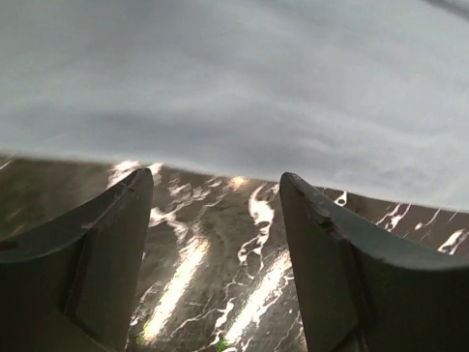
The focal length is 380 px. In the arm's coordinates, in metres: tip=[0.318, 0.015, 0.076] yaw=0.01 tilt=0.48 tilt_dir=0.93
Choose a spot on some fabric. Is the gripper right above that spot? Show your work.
Fabric: pixel (179, 31)
Where the gripper would land: (182, 114)
Gap right in the image ≈ -0.001 m
Gap up in the image ≈ 0.045 m
Image right, in the arm's axes = (cos(yaw), sin(yaw)) = (cos(0.01), sin(0.01)) = (1.000, 0.010)
Image up, in the arm's axes = (-sin(yaw), cos(yaw)) = (-0.010, 1.000)
Move = gap right × image right + gap up × image up = -0.001 × (1.000, 0.010) + 0.045 × (-0.010, 1.000) = (-0.001, 0.045) m
Goal = tip + move = (0.318, 0.015) + (-0.001, 0.045) = (0.317, 0.060) m
Length of the move = √((-0.001)² + 0.045²) = 0.045 m
Lined up (within 0.02 m)? 0.045 ≥ 0.02, so no
